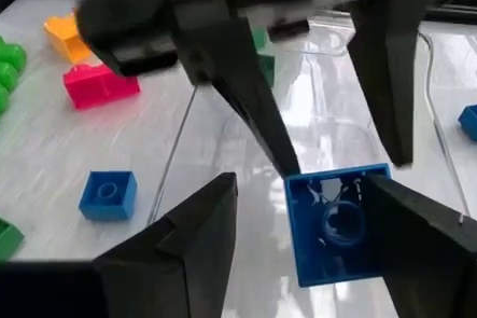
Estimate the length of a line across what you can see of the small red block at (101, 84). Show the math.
True size ~ 3.7 cm
Opposite edges: (95, 66), (107, 103)
Size in the image = sqrt((107 - 95)**2 + (103 - 66)**2) = 39 px
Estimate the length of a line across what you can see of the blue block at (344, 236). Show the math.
True size ~ 3.2 cm
Opposite edges: (336, 171), (350, 280)
Size in the image = sqrt((350 - 336)**2 + (280 - 171)**2) = 110 px
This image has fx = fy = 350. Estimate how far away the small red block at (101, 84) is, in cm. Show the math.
Depth = focal length * true size / size in the image = 350 * 3.7 / 39 = 33.2 cm
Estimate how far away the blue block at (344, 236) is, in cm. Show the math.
Depth = focal length * true size / size in the image = 350 * 3.2 / 110 = 10.2 cm
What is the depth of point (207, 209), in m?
0.077
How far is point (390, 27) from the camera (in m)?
0.147
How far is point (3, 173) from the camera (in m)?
0.286
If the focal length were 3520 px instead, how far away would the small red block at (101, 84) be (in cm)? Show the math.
Depth = focal length * true size / size in the image = 3520 * 3.7 / 39 = 333.9 cm
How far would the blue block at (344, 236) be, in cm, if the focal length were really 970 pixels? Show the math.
Depth = focal length * true size / size in the image = 970 * 3.2 / 110 = 28.2 cm
